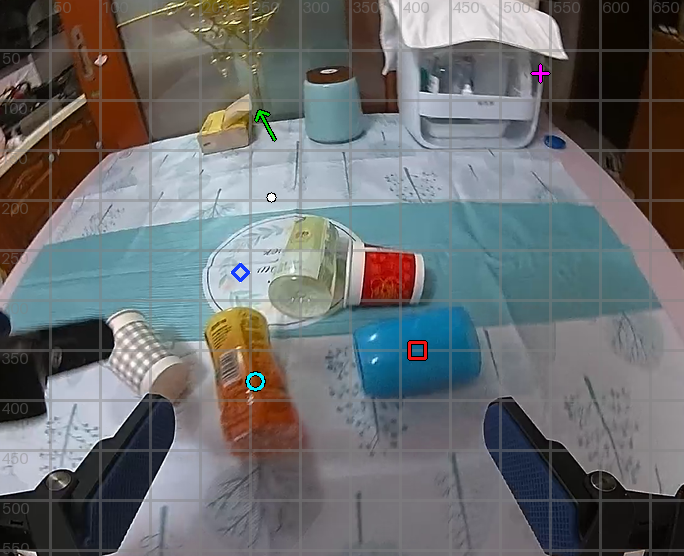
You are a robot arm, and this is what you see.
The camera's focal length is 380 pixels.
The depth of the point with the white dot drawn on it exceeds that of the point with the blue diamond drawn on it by 5 inches.
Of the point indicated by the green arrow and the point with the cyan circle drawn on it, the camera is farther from the point indicated by the green arrow.
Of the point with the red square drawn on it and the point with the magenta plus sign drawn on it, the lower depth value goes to the point with the red square drawn on it.
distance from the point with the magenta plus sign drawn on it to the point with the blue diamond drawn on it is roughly 25 inches
